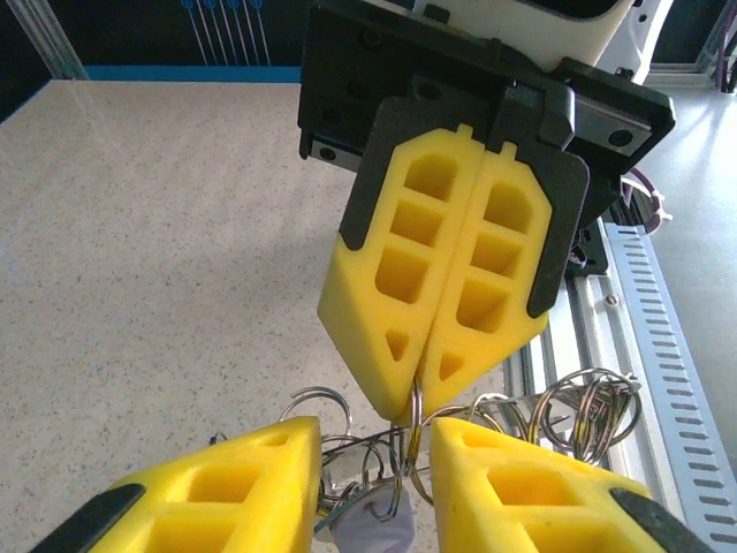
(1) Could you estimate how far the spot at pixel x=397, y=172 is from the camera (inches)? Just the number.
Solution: 4
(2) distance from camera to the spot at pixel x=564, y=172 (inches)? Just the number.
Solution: 4
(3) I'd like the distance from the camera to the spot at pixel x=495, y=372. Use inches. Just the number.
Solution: 14
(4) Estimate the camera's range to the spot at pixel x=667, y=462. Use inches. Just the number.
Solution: 12
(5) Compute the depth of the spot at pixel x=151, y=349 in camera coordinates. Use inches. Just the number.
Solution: 16
